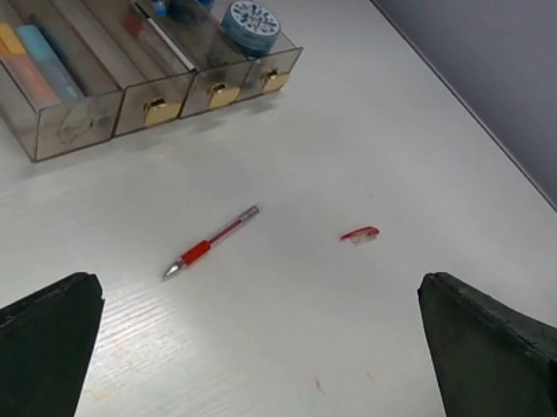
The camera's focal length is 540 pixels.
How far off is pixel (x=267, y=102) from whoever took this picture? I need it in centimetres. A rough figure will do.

64 centimetres

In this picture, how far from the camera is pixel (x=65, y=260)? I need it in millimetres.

426 millimetres

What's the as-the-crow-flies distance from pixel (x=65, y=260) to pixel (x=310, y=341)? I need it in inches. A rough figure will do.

9 inches

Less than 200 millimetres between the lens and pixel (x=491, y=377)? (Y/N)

Y

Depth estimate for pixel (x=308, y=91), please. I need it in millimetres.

690 millimetres

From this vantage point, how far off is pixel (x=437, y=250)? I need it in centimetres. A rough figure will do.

61 centimetres

